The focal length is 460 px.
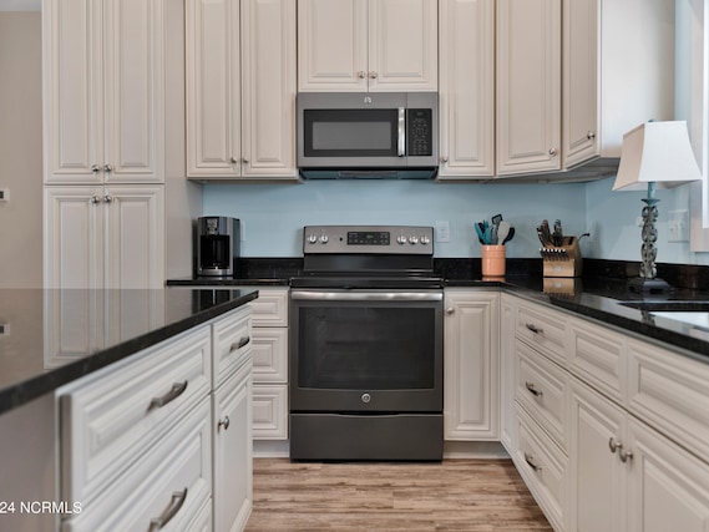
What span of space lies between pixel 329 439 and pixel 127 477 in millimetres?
1614

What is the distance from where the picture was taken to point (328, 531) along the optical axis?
1.76m

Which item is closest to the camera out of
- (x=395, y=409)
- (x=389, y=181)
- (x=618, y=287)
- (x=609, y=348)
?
(x=609, y=348)

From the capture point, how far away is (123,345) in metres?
0.71

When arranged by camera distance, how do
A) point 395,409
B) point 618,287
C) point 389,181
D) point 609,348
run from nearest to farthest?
point 609,348
point 618,287
point 395,409
point 389,181

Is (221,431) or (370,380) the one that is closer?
(221,431)

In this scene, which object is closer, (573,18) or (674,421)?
(674,421)

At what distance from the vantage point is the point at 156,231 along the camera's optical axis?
7.75 feet

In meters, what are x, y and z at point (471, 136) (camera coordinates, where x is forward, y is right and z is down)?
(2.47, 0.63, -0.69)

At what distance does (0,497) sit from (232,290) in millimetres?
901

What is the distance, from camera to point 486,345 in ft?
7.51

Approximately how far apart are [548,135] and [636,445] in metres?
1.57

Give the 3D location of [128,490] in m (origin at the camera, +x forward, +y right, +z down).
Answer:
(0.77, -0.37, 0.37)

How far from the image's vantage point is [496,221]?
8.67 ft

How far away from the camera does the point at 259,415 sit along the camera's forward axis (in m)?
2.34

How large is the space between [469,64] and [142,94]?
168cm

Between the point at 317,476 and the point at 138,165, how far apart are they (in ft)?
5.75

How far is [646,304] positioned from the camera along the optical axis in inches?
52.6

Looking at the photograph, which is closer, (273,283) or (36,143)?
(273,283)

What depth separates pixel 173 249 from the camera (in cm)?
244

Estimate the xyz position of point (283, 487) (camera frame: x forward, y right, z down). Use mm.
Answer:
(2091, -317, 994)

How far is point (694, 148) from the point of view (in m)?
1.68

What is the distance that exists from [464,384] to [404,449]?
1.41 ft
